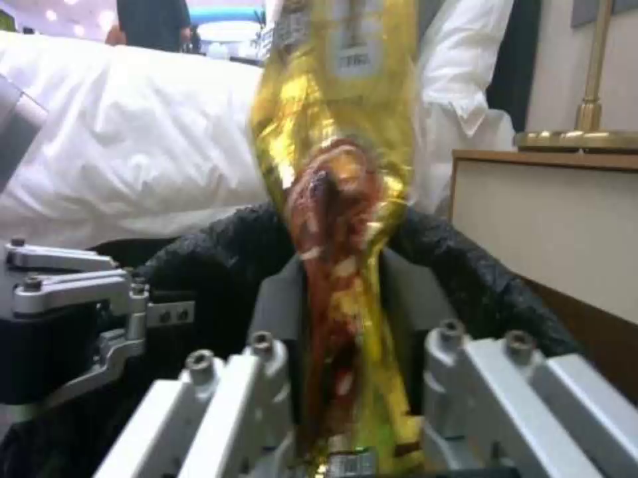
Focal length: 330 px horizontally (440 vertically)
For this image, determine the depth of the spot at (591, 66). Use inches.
22.9
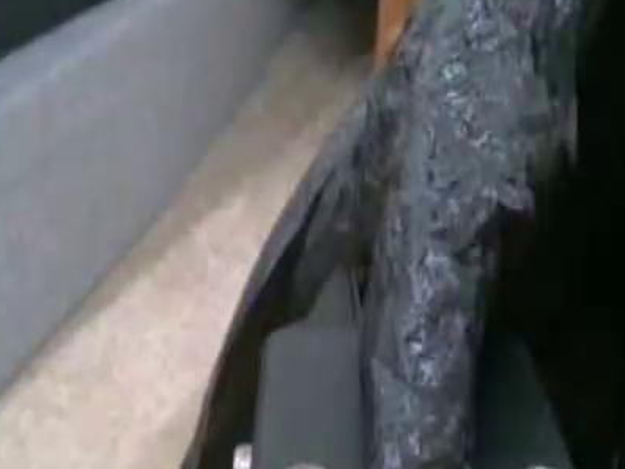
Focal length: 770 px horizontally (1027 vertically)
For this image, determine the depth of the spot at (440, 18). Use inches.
4.4
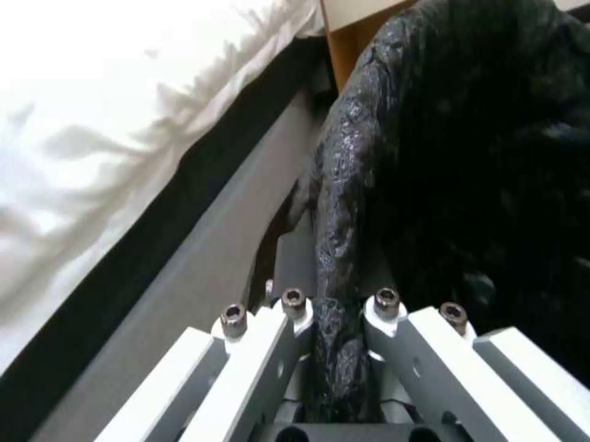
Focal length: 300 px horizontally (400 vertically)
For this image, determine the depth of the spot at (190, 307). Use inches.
22.5
